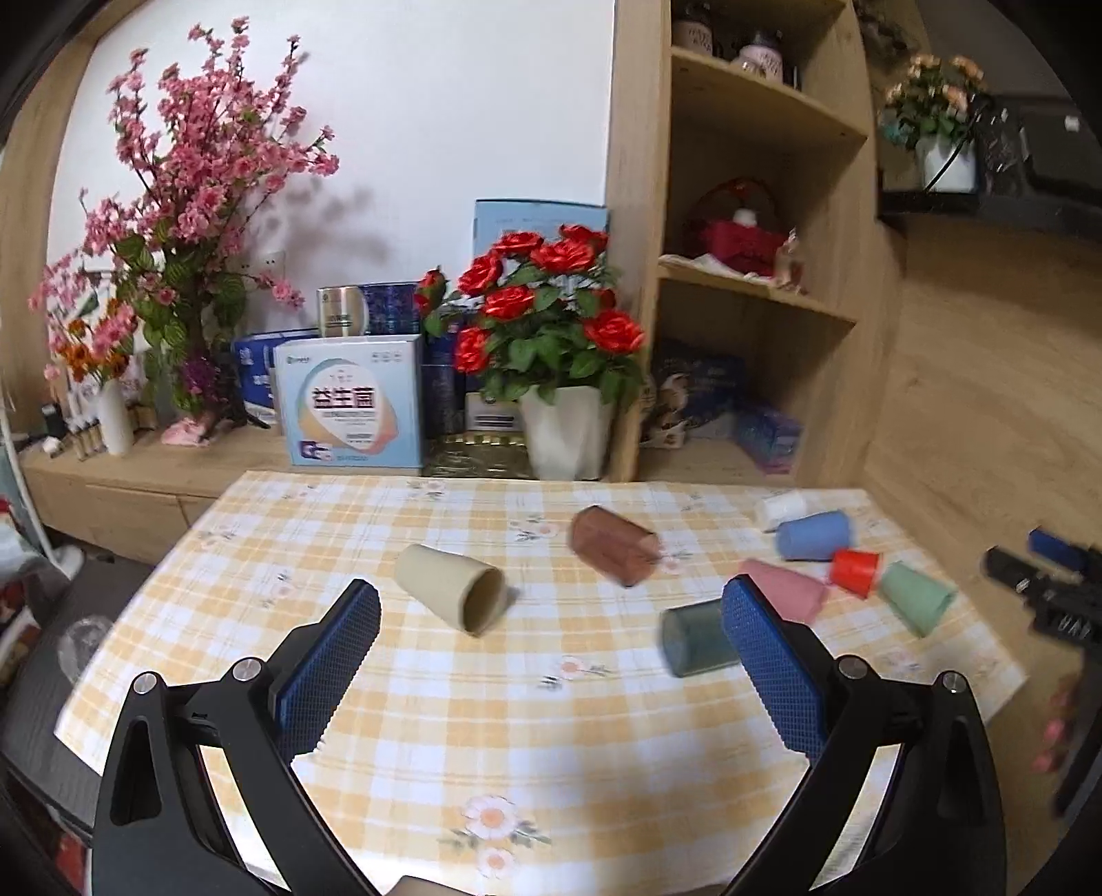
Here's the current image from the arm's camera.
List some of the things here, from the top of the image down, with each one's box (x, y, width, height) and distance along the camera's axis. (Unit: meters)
- light blue box: [473, 199, 136, 57]; 0.755 m
- potted red rose plant: [417, 225, 228, 255]; 0.542 m
- light blue box: [274, 335, 148, 138]; 0.692 m
- white vase: [519, 386, 95, 95]; 0.677 m
- white cup: [755, 491, 55, 42]; 0.568 m
- brown cup: [569, 505, 92, 82]; 0.441 m
- blue cup: [776, 511, 77, 51]; 0.493 m
- beige cup: [395, 544, 112, 93]; 0.413 m
- red cup: [829, 549, 51, 50]; 0.433 m
- pink cup: [738, 560, 91, 65]; 0.368 m
- light green cup: [659, 599, 81, 79]; 0.327 m

